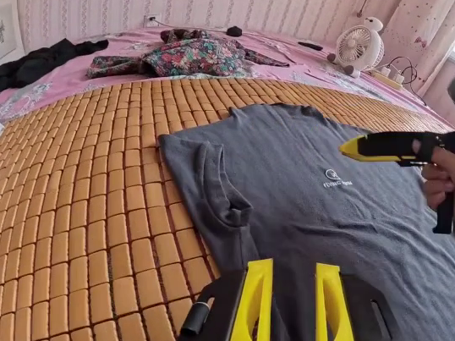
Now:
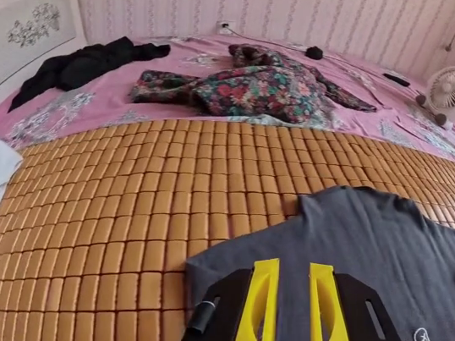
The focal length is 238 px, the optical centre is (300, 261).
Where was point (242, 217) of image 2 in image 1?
[191, 121]
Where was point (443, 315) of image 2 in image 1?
[349, 167]
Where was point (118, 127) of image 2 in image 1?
[84, 93]
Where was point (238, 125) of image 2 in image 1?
[178, 81]
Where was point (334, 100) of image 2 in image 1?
[252, 60]
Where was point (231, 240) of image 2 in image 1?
[185, 129]
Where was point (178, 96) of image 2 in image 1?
[130, 67]
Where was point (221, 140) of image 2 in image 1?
[167, 89]
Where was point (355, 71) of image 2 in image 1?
[271, 42]
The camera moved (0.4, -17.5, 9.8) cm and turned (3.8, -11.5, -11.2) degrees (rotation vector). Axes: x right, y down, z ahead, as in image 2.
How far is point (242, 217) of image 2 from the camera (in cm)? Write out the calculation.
In image 1: (191, 121)
Lens distortion: too large to triangulate
Depth by eye ≈ 26.5 cm
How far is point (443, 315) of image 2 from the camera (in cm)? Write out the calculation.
In image 1: (349, 167)
Lens distortion: too large to triangulate
Depth by eye ≈ 26.3 cm
